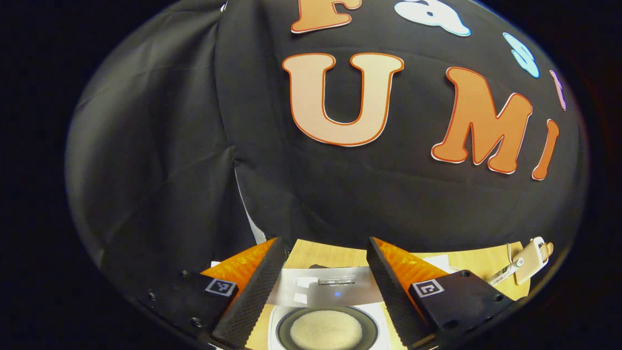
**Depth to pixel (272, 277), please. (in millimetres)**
110

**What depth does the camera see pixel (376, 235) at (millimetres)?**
617

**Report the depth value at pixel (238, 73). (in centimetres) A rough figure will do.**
46

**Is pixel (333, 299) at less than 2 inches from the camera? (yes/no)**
no

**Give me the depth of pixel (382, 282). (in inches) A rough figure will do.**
4

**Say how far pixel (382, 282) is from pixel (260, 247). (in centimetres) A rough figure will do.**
10

